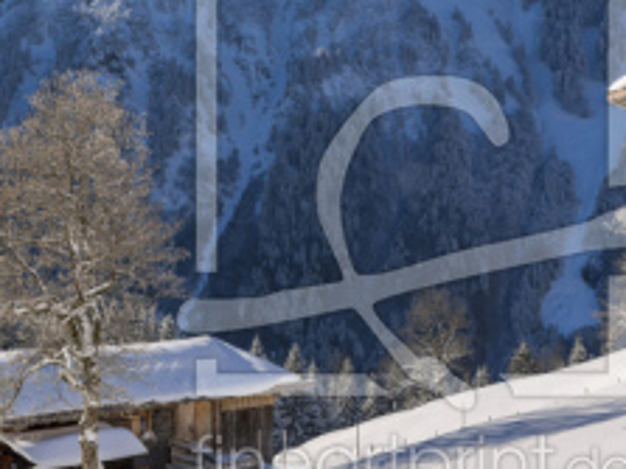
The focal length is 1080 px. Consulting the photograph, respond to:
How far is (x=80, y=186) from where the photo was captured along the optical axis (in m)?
19.5

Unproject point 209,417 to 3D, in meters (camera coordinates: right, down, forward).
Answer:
(-2.94, 5.33, 31.84)

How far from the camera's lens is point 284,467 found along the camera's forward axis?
25.8 meters

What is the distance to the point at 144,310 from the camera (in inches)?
787

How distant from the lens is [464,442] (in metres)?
25.2

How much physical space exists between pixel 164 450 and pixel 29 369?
12068 millimetres

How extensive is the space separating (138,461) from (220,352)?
458 cm

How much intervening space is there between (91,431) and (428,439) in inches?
379

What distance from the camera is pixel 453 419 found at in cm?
3003

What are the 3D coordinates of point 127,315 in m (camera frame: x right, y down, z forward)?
(-3.32, 1.49, 20.05)

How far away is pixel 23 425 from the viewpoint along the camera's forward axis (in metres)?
28.1

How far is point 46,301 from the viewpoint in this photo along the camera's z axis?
19.1 meters

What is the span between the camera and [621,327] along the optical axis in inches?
1894

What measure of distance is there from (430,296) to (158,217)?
42354mm

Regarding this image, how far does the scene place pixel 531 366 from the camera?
5640 cm

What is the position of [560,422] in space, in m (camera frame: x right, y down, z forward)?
(6.08, 4.61, 25.86)
